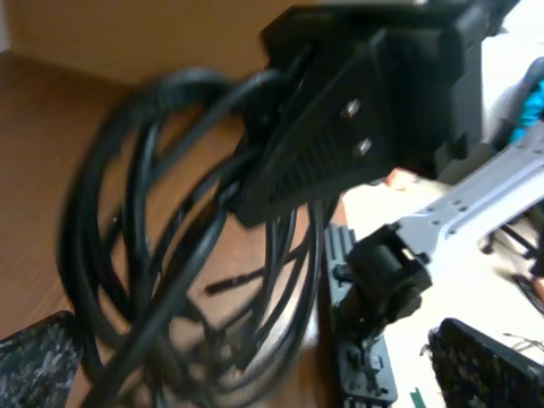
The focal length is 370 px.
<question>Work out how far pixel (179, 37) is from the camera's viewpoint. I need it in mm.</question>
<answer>about 809 mm</answer>
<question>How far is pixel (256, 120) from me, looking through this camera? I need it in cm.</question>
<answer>about 15.1 cm</answer>
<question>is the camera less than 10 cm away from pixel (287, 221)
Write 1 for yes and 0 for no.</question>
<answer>0</answer>
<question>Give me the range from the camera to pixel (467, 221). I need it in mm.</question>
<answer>about 375 mm</answer>
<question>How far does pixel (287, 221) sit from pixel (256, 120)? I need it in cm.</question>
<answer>about 5.0 cm</answer>
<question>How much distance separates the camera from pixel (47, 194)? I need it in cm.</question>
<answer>about 53.8 cm</answer>
